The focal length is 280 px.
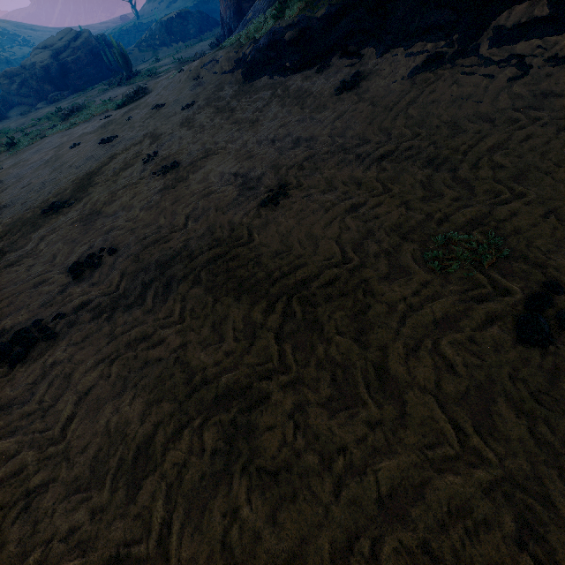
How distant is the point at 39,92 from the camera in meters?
30.5

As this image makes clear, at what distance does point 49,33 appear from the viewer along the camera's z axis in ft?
244

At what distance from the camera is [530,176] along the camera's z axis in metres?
3.20

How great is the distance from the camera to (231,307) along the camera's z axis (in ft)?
10.2

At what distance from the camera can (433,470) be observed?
5.72 feet

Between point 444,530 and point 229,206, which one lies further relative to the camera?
point 229,206

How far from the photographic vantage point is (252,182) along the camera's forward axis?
508 cm

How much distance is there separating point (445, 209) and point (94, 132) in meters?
14.4

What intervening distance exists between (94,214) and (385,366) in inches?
254

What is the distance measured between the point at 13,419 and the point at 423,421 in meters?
3.54

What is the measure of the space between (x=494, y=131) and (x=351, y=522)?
4.74 metres

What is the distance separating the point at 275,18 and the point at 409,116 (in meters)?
8.93

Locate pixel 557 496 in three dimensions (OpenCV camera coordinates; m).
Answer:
(1.48, 1.16, 1.53)

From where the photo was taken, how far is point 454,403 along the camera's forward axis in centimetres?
197

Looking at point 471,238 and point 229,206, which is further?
point 229,206

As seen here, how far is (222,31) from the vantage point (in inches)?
968

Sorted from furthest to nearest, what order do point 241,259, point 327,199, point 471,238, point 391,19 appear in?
point 391,19 → point 327,199 → point 241,259 → point 471,238

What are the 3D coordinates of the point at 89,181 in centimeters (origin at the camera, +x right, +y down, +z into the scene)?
(-526, -276, 771)

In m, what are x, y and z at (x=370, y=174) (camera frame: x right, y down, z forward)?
(1.30, -1.60, 4.19)

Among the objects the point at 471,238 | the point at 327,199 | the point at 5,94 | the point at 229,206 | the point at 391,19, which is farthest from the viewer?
the point at 5,94

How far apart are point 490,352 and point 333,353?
116cm

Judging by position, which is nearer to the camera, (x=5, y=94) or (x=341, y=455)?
(x=341, y=455)

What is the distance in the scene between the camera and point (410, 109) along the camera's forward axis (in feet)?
15.8
